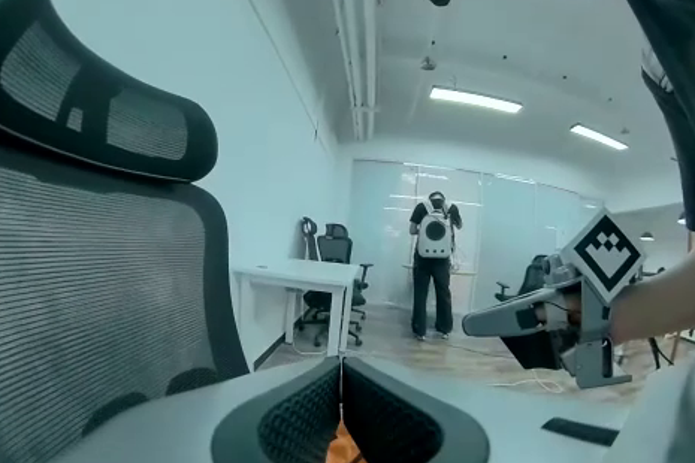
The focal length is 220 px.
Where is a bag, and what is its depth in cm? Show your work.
Position in the image: (437, 238)
Endpoints: (435, 209), (435, 257)
Apparent size = 257 - 209 = 48 px
True size ≈ 48.9 cm
Depth = focal length · true size / apparent size = 220 · 48.9 / 48 = 224.1 cm
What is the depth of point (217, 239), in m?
0.409
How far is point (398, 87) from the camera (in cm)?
326.1
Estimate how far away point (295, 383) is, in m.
0.079
